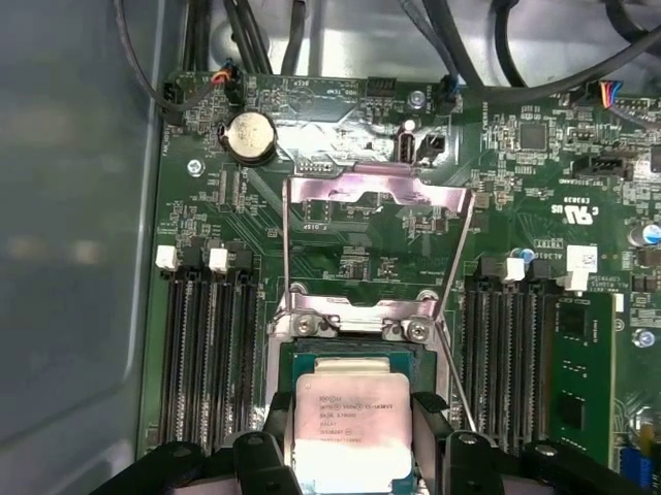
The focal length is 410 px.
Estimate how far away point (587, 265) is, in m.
0.175
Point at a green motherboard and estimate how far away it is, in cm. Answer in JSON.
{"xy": [559, 172], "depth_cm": 17.8}
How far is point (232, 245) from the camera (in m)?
0.175
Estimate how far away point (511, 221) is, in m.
0.176
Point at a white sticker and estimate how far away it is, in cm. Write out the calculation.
Pixel: (581, 257)
Endpoints: (566, 259), (597, 259)
Size in pixels = 597 - 566 = 31 px
Physical size ≈ 1.4 cm
Depth = focal length · physical size / size in pixels = 410 · 1.4 / 31 = 18.5 cm
